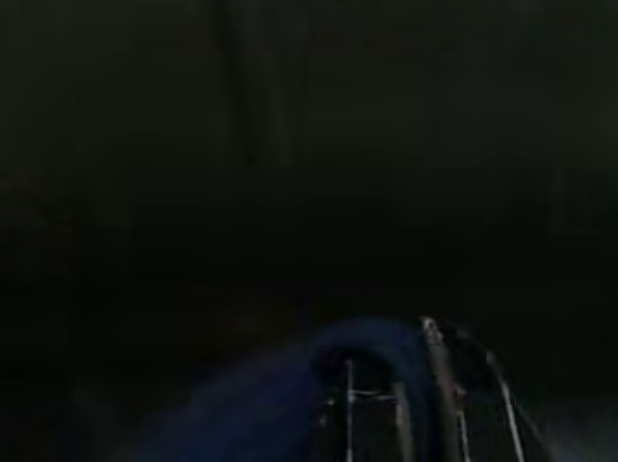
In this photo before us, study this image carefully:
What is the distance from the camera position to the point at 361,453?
0.078 meters

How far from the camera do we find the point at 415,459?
7.8cm

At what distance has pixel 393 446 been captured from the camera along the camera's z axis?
7.9 centimetres

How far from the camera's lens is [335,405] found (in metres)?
0.086

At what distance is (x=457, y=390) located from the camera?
0.284ft
